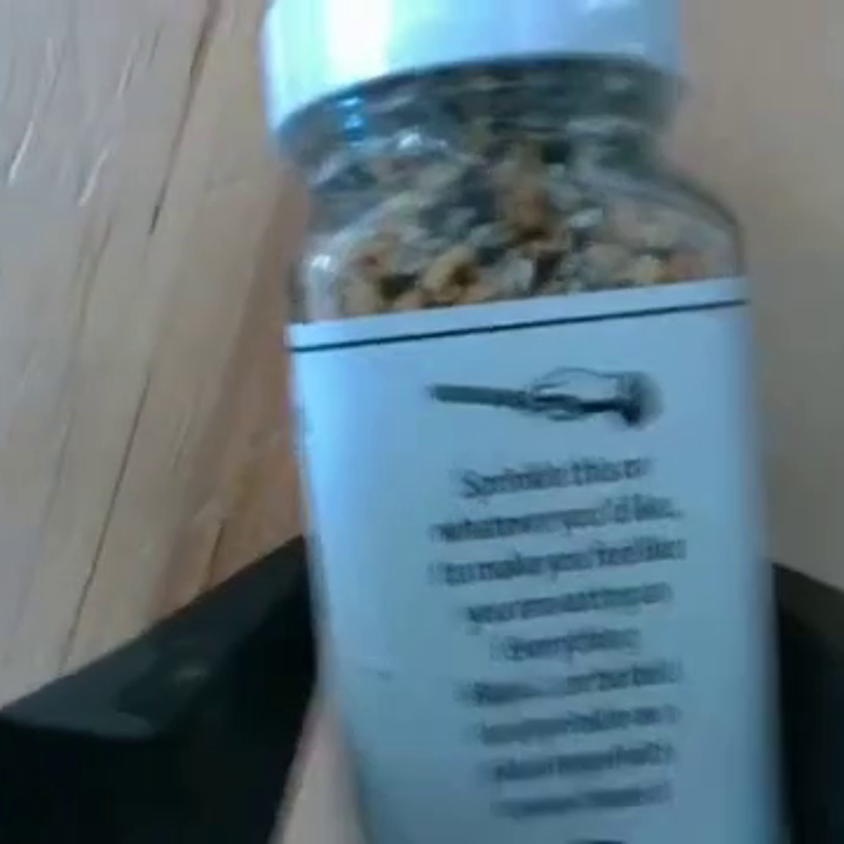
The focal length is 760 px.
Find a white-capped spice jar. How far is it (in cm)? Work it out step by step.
Pixel: (521, 327)
Edge pixels: (300, 441), (751, 401)
Size in pixels = √((751 - 300)² + (441 - 401)²) = 453 px
Real size ≈ 4.4 cm
Distance from the camera = focal length × real size / size in pixels = 760 × 4.4 / 453 = 7.4 cm
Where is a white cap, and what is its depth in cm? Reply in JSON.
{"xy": [338, 43], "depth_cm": 7.1}
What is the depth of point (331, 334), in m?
0.07
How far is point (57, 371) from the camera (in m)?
0.11
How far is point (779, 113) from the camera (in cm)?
11.0
